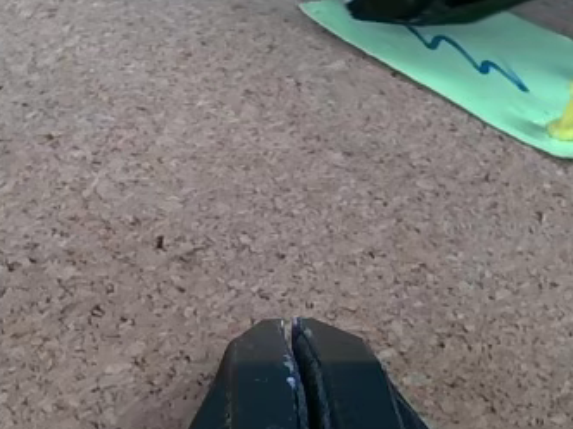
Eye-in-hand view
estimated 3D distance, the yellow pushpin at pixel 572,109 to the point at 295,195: 0.071 meters
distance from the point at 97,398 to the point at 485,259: 0.076 meters
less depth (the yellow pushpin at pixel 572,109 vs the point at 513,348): The point at 513,348
